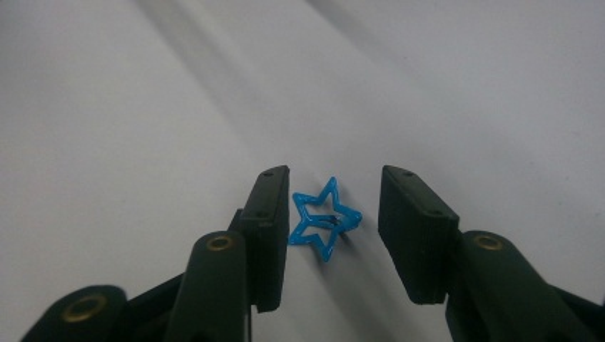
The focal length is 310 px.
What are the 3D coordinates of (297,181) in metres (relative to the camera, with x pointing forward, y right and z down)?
(0.129, -0.002, 0.005)

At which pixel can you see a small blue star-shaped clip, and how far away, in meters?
(324,217), 0.122 meters

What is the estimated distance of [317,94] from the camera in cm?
14.4

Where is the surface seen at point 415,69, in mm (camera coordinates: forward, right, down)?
(144, 53, -47)

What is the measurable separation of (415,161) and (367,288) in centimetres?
5.4

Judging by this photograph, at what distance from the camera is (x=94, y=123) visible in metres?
0.15

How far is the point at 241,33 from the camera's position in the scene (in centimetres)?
16.0

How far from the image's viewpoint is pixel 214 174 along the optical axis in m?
0.13

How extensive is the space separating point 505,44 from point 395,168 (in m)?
0.10

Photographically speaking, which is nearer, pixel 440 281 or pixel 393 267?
pixel 440 281

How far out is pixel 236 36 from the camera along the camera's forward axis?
16.0 cm

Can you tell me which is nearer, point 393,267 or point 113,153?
point 393,267

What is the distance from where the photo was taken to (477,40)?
0.15 m

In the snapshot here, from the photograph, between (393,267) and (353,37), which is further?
(353,37)

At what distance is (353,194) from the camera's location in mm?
126

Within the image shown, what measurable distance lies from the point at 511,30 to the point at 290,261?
0.15m

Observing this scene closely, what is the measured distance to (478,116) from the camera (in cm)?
13.3
